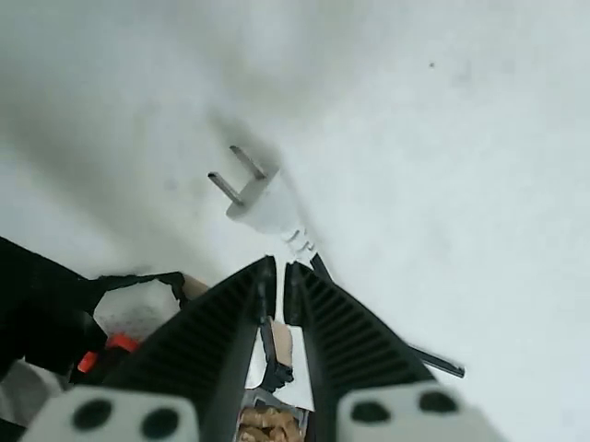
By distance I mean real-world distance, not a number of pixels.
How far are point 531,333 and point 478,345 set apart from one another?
25mm

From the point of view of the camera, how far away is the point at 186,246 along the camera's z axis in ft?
0.645

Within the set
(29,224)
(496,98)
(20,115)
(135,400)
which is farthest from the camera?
(29,224)

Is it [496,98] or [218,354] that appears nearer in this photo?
[218,354]

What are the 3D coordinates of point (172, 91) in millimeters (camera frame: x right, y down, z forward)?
(-38, -40, 136)

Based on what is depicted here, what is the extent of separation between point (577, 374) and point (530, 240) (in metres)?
0.096

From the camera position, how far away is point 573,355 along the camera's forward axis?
18.3 cm

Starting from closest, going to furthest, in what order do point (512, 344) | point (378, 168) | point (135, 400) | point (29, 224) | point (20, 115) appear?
point (135, 400) < point (378, 168) < point (20, 115) < point (512, 344) < point (29, 224)

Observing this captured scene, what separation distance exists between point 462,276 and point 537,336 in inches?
1.90

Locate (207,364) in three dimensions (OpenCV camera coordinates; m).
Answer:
(-0.017, 0.032, 0.090)

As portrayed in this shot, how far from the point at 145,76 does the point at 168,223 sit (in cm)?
7.2

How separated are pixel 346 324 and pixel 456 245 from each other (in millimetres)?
73

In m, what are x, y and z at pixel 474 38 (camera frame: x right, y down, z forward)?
(0.046, -0.044, 0.104)

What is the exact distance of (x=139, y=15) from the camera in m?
0.120

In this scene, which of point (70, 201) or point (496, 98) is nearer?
point (496, 98)

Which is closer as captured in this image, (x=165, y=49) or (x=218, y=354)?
(x=218, y=354)

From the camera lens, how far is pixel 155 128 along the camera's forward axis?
0.149 metres

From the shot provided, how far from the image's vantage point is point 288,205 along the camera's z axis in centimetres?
15.8

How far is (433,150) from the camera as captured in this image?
0.129 meters

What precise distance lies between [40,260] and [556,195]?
0.250 meters

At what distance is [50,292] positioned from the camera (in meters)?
0.251

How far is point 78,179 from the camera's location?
0.587 ft

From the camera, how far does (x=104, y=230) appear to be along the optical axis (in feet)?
0.665
